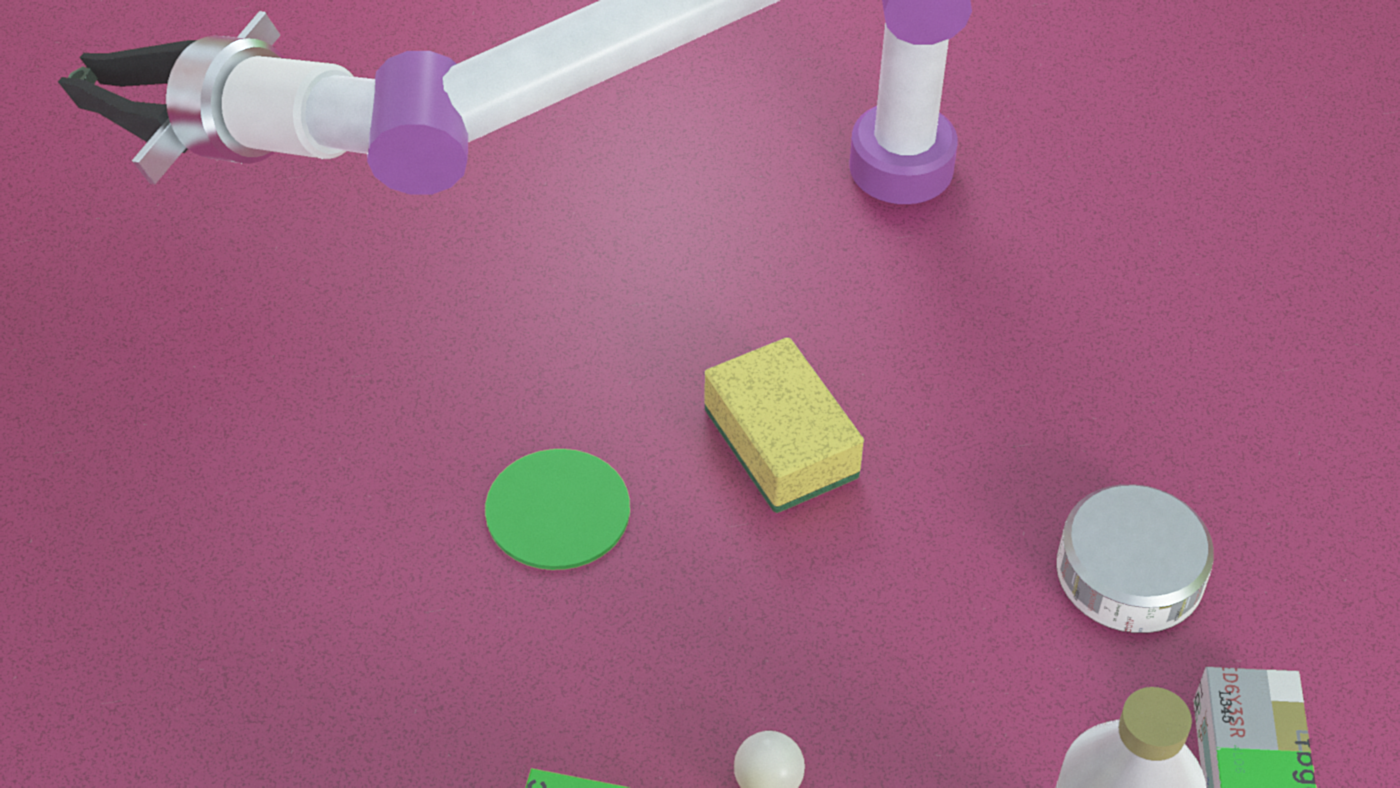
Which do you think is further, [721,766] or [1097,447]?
[1097,447]

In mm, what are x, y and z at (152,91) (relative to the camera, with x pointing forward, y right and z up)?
(1454, -384, 212)

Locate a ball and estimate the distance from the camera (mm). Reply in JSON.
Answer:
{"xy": [769, 762], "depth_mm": 1084}

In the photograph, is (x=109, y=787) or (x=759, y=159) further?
(x=759, y=159)

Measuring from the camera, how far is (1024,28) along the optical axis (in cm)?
150.3

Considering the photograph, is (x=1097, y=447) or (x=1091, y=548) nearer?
(x=1091, y=548)

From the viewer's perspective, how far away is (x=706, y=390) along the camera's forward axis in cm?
125.9

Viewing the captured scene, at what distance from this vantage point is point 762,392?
123.8 cm

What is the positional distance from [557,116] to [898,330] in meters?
0.298

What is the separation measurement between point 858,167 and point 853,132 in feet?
0.080

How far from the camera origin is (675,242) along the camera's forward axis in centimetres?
136.7

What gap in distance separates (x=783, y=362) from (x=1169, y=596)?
26.8 cm

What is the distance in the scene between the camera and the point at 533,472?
4.073 feet

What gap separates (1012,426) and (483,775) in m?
0.392

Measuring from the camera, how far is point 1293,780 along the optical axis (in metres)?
1.078

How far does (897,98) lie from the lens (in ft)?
4.378

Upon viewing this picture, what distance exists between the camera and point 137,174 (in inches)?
55.23

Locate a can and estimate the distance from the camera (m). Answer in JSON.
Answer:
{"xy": [1134, 558], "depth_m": 1.168}

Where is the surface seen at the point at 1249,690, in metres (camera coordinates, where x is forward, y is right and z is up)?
(1.112, 0.295, -0.159)
